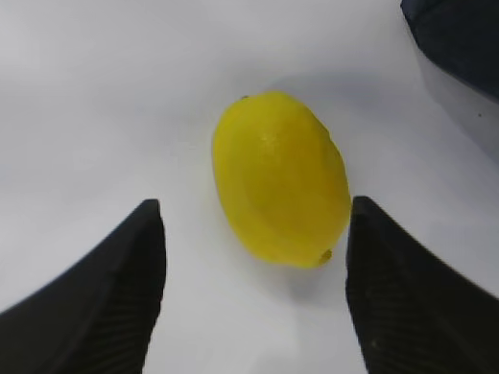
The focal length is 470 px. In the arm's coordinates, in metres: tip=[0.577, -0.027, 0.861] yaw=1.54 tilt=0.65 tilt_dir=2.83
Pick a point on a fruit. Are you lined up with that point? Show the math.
Fruit: at (281, 178)
Going straight down, the gripper lands at: (209, 228)
Offset right in the picture ≈ 0.019 m
Offset up in the picture ≈ 0.018 m
Picture right, in the arm's axes = (cos(yaw), sin(yaw)) = (cos(1.54), sin(1.54)) = (0.031, 1.000)
Picture up, in the arm's axes = (-sin(yaw), cos(yaw)) = (-1.000, 0.031)
Move = offset right × picture right + offset up × picture up = 0.019 × (0.031, 1.000) + 0.018 × (-1.000, 0.031) = (-0.017, 0.020) m
New position = tip + move = (0.577, -0.027) + (-0.017, 0.020) = (0.560, -0.007) m
Distance to move = √((-0.017)² + 0.020²) = 0.026 m
Lined up (within 0.02 m)? 0.026 ≥ 0.02, so no
